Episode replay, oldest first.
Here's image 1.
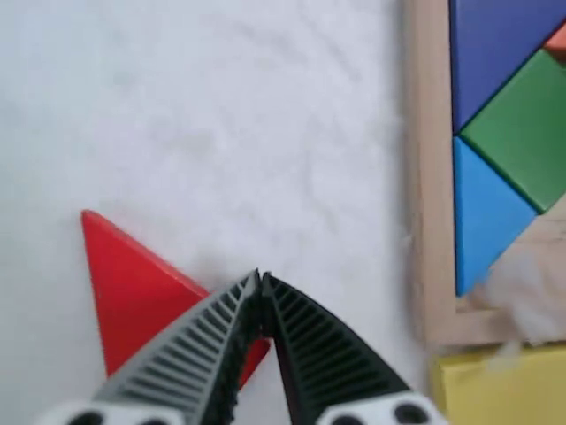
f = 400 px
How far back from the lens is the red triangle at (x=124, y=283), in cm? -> 12
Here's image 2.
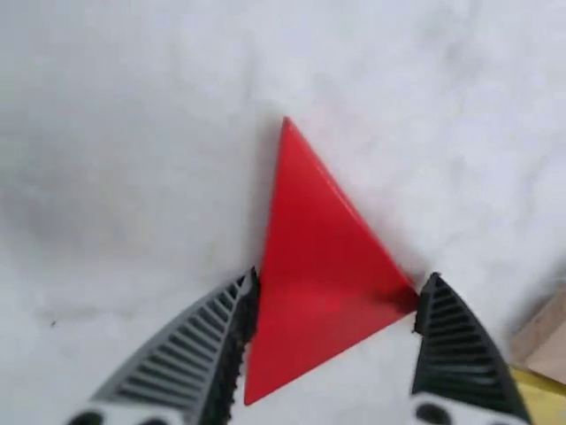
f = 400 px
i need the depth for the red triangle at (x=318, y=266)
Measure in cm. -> 12
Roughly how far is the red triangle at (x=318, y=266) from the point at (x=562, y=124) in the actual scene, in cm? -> 7
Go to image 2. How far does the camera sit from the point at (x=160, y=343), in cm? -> 9
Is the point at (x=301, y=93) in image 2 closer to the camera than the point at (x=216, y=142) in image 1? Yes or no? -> yes
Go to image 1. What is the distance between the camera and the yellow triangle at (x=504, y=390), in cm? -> 12
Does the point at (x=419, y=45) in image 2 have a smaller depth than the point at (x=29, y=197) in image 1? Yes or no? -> yes
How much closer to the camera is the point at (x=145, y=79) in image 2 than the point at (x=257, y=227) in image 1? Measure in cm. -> 3
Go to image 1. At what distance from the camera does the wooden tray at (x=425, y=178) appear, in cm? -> 12
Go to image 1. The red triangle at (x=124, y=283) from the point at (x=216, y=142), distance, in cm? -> 5
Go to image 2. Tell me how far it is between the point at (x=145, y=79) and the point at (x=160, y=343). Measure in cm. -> 6
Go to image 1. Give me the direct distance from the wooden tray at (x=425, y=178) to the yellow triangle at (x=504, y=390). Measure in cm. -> 7
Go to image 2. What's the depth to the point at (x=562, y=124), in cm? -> 10
